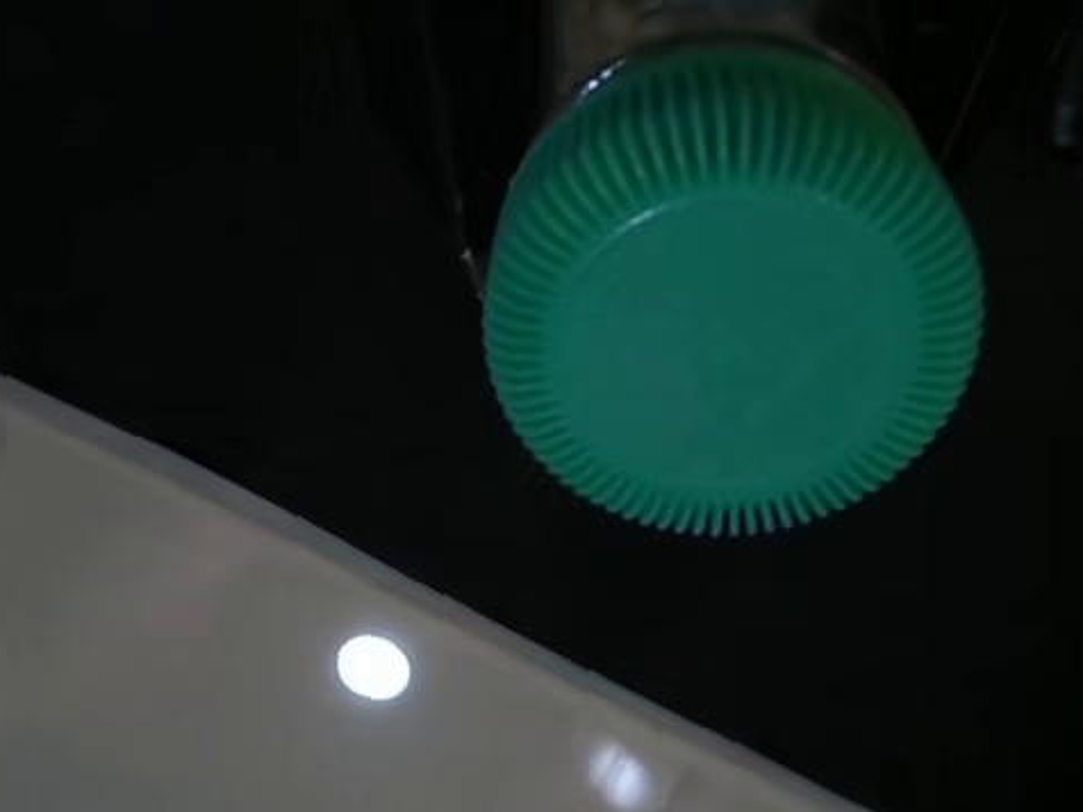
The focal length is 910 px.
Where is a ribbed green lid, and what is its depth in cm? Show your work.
Position in the image: (733, 319)
Edge pixels: (488, 288), (979, 288)
Apparent size = 979 - 488 = 491 px
Actual size ≈ 3.7 cm
Depth = focal length * actual size / apparent size = 910 * 3.7 / 491 = 6.9 cm
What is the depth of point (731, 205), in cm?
6.3
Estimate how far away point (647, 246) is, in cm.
6.5
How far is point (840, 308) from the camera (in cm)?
6.6
